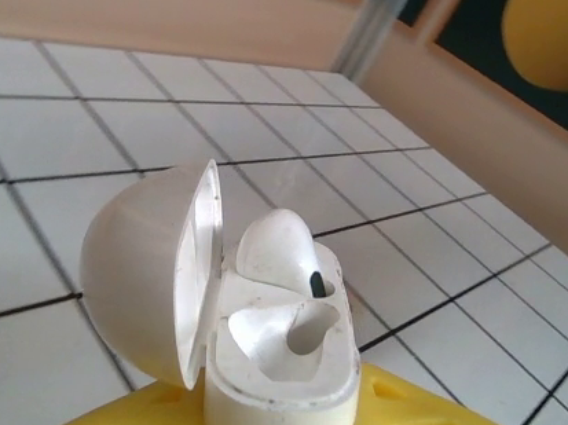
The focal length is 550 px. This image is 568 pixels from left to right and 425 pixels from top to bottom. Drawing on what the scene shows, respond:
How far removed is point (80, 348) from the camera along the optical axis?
269 millimetres

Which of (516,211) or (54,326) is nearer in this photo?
(54,326)

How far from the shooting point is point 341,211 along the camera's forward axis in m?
0.508

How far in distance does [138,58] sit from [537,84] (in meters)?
0.530

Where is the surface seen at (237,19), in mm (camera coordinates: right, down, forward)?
(-62, -253, 708)

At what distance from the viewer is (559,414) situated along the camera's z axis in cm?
41.3

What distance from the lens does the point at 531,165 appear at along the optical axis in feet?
2.508

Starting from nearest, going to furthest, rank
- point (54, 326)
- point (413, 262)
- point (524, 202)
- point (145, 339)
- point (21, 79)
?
1. point (145, 339)
2. point (54, 326)
3. point (21, 79)
4. point (413, 262)
5. point (524, 202)

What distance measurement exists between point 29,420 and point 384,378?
20.4 centimetres

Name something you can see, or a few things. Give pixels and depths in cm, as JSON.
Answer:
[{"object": "charging case", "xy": [281, 406], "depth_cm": 6.4}]

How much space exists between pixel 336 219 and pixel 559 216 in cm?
41.2

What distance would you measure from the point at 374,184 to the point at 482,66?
0.331m

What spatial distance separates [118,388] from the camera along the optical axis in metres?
0.262

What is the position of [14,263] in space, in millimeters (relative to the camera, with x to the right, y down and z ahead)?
(-148, 28, 290)

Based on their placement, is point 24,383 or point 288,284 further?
point 24,383

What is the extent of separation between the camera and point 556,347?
1.609 feet

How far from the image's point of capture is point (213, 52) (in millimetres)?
719

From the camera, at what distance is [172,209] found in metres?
0.073
